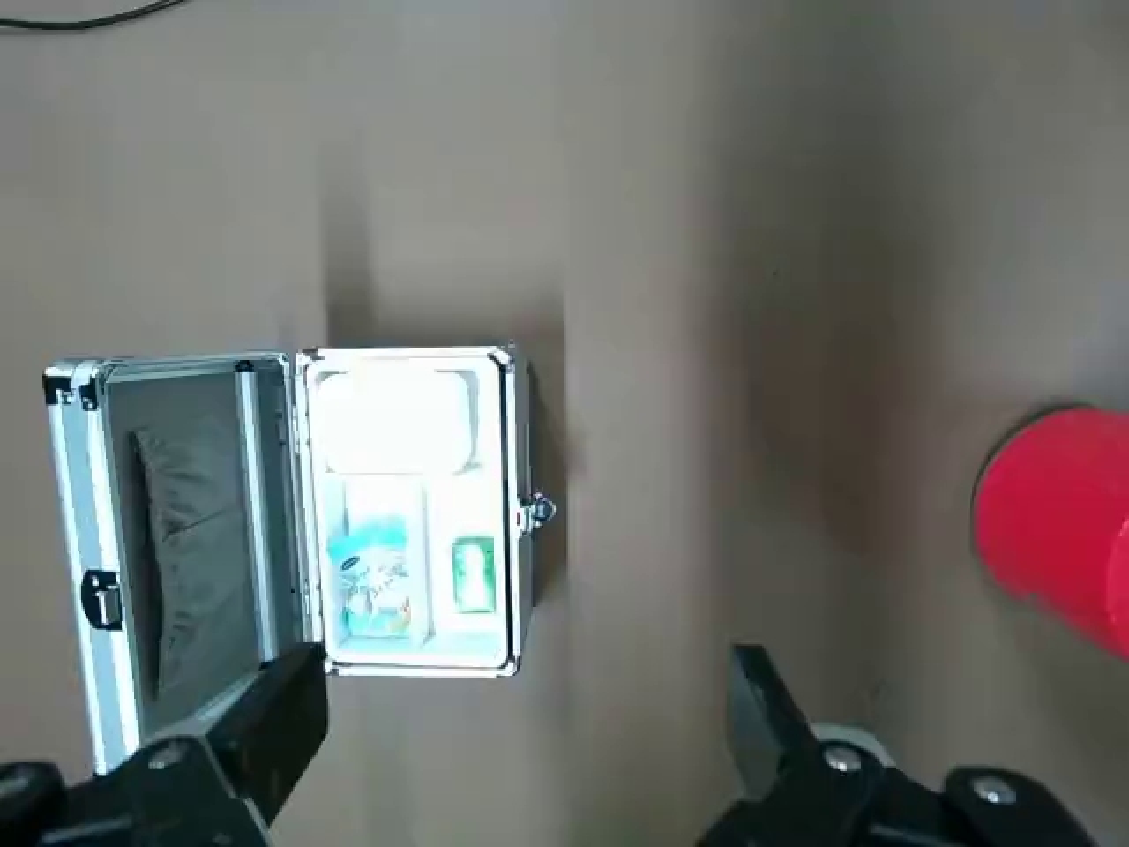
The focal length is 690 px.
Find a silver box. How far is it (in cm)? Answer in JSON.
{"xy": [276, 397], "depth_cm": 50.2}
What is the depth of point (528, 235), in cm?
59.2
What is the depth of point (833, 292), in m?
0.588
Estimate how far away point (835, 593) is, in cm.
62.6
